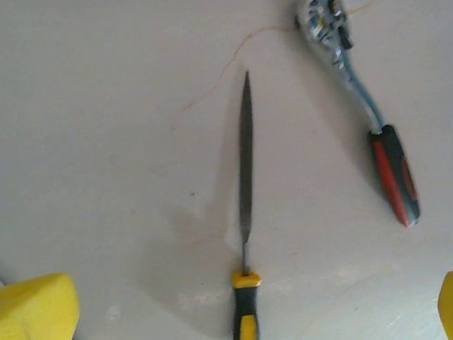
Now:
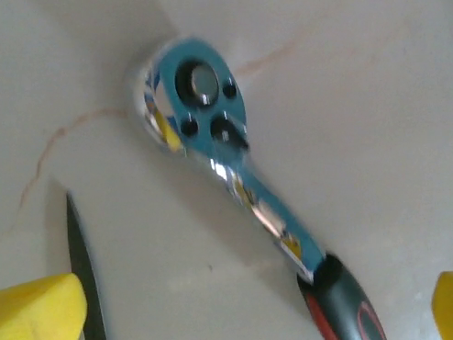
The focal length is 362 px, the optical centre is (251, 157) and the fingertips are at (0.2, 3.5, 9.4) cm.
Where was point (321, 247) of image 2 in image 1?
[383, 119]
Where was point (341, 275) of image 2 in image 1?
[394, 131]
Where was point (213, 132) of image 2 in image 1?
[338, 33]
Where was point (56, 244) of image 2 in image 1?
[235, 101]
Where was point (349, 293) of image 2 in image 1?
[398, 144]
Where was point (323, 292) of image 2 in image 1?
[384, 136]
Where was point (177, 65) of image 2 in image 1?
out of view
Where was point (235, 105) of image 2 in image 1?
[346, 24]
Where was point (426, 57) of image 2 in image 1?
[438, 17]
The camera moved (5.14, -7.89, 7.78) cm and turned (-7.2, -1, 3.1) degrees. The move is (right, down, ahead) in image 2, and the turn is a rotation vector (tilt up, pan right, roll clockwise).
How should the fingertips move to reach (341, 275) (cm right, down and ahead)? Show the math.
Match in image 1: (394, 131)
Lens distortion: small
Corrected for the turn = (394, 131) rotated by (7.2, 1, -3.1) degrees = (401, 76)
Parallax in y = 76 - 275 = -199 px
Pixels from centre = 76 - 157 = -81 px
Depth = (focal length × move down - pixels from centre × move ahead) / parallax = (362 × (-7.89) - (-81) × 7.78) / (-199) = (-2856.18 - (-630.18)) / (-199) = -2226 / (-199) = 11.2 cm
Right of the camera = (x - centre x) × depth / focal length = (341 - 251) × 11.2 / 362 = 2.8 cm
Down from the camera = (y - centre y) × depth / focal length = (275 - 157) × 11.2 / 362 = 3.7 cm
From the fingertips = (right, down, depth) - fingertips = (2.8, 3.7, 11.2) - (0.2, 3.5, 9.4) = (2.6, 0.2, 1.8) cm
Between the fingers? no
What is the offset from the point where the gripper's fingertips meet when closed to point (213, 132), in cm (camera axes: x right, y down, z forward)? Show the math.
Match in image 1: (338, 33)
Lens distortion: small
Corrected for the turn = (338, 33) rotated by (7.2, 1, -3.1) degrees = (341, -26)
Parallax in y = -26 - 132 = -158 px
Pixels from centre = -26 - 157 = -183 px
Depth = (focal length × move down - pixels from centre × move ahead) / parallax = (362 × (-7.89) - (-183) × 7.78) / (-158) = (-2856.18 - (-1423.74)) / (-158) = -1432.44 / (-158) = 9.1 cm
Right of the camera = (x - centre x) × depth / focal length = (213 - 251) × 9.1 / 362 = -1.0 cm
Down from the camera = (y - centre y) × depth / focal length = (132 - 157) × 9.1 / 362 = -0.6 cm
From the fingertips = (right, down, depth) - fingertips = (-1.0, -0.6, 9.1) - (0.2, 3.5, 9.4) = (-1.2, -4.1, -0.3) cm
Between the fingers? no
